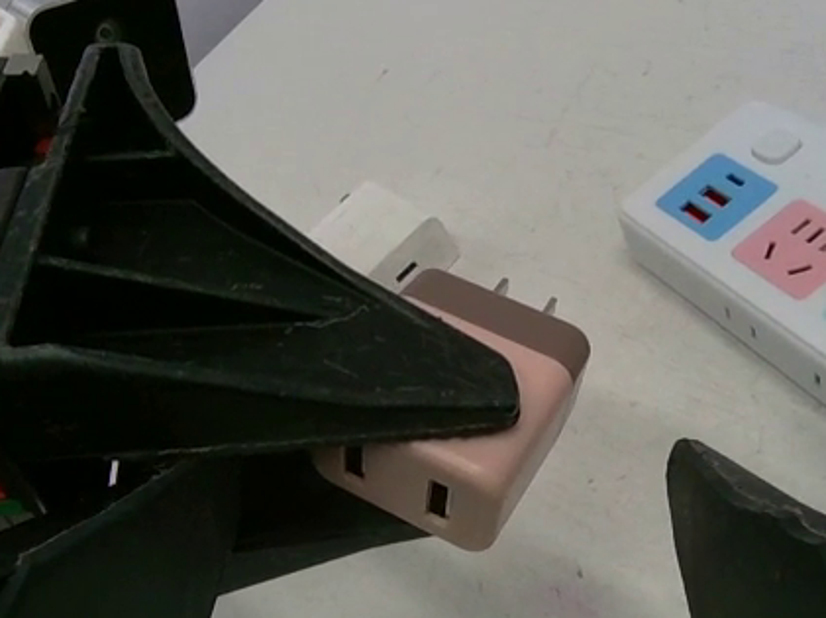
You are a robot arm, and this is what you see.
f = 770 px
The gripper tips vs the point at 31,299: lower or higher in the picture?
lower
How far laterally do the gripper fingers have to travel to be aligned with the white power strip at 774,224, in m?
0.109 m to the right
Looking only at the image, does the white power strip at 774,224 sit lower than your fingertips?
no
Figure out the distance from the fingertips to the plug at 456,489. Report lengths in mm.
16 mm
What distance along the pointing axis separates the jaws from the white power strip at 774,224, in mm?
134 mm
